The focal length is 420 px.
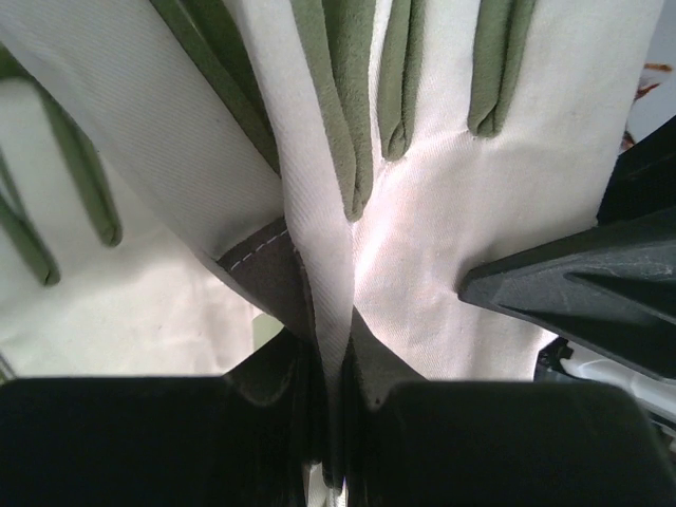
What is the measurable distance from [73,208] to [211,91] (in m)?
0.128

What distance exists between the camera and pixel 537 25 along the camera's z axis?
11.3cm

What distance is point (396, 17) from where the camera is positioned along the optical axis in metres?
0.107

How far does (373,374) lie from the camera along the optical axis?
0.081 metres

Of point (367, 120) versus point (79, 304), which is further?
point (79, 304)

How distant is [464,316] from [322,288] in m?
0.087

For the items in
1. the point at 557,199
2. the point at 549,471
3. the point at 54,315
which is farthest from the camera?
the point at 54,315

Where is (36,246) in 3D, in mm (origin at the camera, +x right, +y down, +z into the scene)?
(-129, -5, 180)

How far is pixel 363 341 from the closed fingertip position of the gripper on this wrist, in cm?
4.8

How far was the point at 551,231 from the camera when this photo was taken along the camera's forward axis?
144 mm

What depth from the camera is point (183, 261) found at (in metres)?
0.231

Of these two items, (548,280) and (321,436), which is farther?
(548,280)

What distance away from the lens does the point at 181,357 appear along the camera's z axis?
25.2 centimetres

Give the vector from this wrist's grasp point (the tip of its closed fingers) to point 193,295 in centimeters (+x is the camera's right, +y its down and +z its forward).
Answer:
(-7.9, 0.4, 9.3)

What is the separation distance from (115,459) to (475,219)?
138 mm

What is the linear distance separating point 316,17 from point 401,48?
0.090 ft

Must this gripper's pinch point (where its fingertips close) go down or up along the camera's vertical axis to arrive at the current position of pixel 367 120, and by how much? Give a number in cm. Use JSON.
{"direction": "up", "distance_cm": 5.6}

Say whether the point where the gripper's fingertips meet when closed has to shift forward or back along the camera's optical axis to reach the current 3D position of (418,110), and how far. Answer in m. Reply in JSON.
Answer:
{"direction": "back", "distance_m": 0.025}

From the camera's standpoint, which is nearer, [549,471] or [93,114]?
[549,471]

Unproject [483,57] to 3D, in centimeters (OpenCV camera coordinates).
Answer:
(4.4, -5.8, 11.9)

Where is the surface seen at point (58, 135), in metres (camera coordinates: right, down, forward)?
(-0.117, -0.052, 0.176)

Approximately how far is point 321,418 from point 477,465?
77mm

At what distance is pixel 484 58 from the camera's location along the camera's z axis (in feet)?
0.390

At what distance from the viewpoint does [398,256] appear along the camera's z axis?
153mm

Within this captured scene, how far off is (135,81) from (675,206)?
0.153 metres

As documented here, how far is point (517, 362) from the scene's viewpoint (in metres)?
0.170

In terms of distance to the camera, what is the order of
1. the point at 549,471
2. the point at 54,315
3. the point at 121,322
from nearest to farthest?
the point at 549,471 → the point at 54,315 → the point at 121,322
